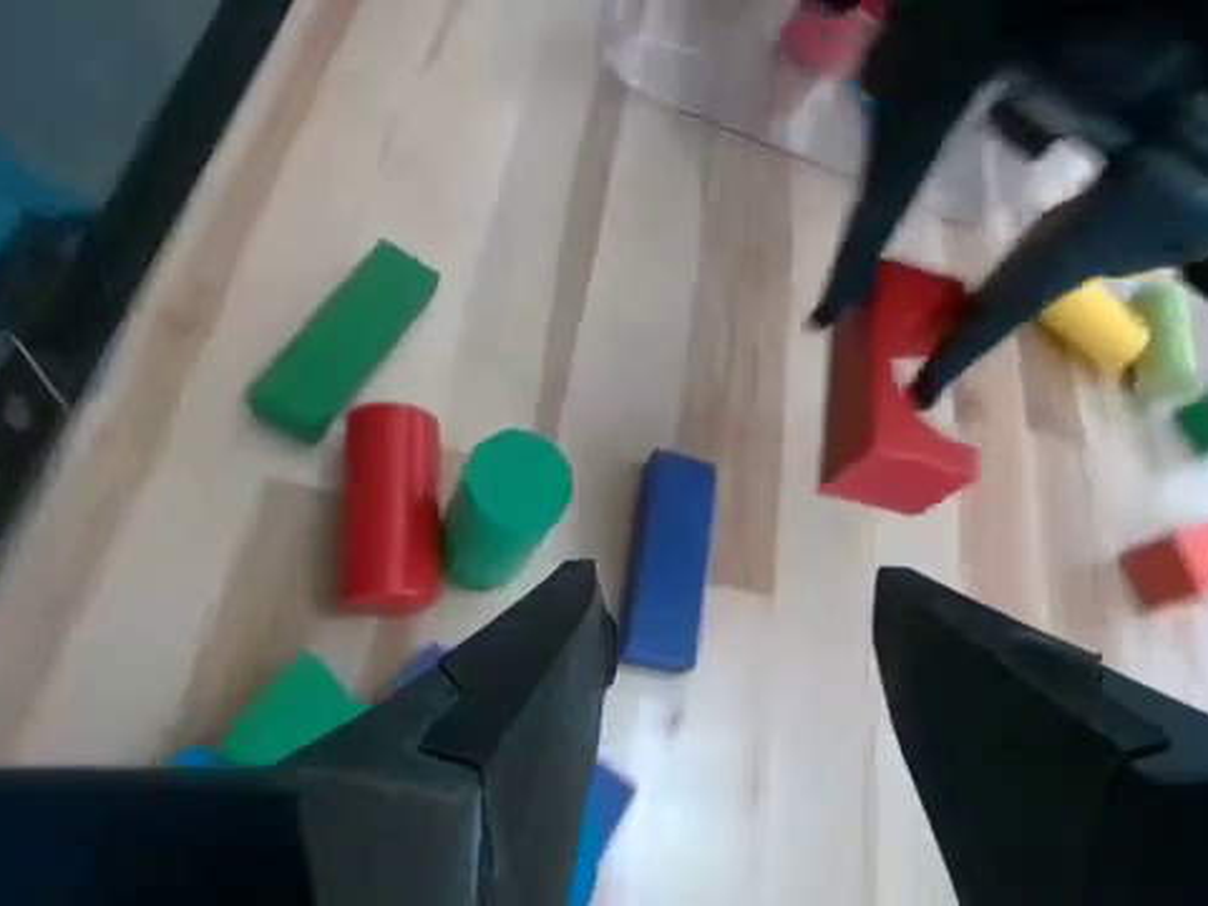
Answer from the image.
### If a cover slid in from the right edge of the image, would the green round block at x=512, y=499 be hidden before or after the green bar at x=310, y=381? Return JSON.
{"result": "before"}

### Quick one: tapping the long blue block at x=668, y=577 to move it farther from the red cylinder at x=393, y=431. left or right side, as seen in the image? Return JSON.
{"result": "left"}

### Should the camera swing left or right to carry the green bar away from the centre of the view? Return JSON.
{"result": "right"}

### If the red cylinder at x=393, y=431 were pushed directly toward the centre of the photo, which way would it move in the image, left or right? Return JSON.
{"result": "right"}

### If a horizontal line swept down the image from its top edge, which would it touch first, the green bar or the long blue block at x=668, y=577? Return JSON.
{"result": "the green bar"}

